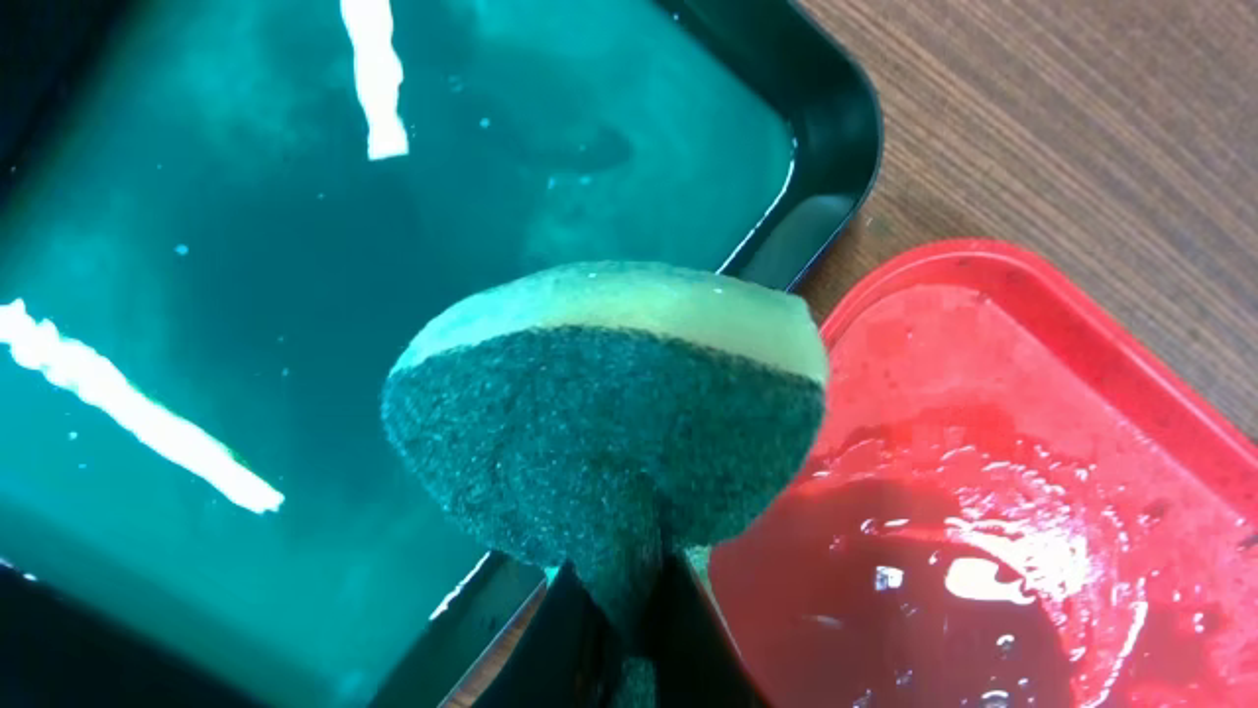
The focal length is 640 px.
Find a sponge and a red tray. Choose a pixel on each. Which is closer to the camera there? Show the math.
Sponge: at (604, 394), depth ≈ 7.3 cm
Red tray: at (997, 559), depth ≈ 22.5 cm
Depths: 7.3 < 22.5
Closer to the camera: sponge
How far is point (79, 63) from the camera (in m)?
0.166
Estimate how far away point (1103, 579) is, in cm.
23.1
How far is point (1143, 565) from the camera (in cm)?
23.1
